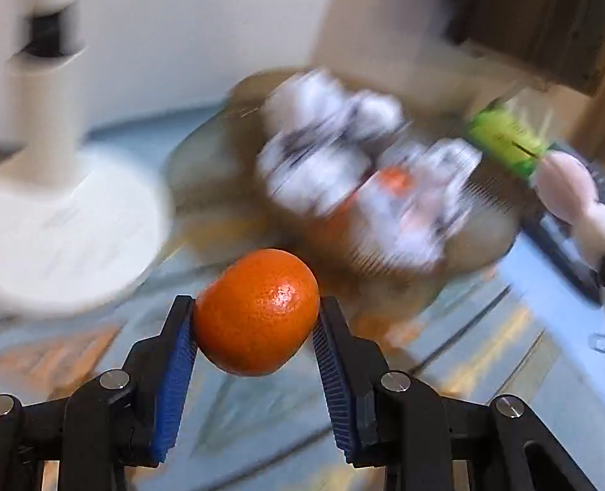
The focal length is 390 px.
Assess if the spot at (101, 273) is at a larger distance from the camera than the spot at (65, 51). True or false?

True

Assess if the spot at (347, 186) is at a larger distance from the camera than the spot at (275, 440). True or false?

True

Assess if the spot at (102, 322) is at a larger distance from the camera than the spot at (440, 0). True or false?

False

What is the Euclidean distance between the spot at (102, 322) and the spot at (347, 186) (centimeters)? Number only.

17.7

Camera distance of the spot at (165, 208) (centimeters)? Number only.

29.4

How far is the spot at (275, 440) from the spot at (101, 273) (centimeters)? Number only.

14.5

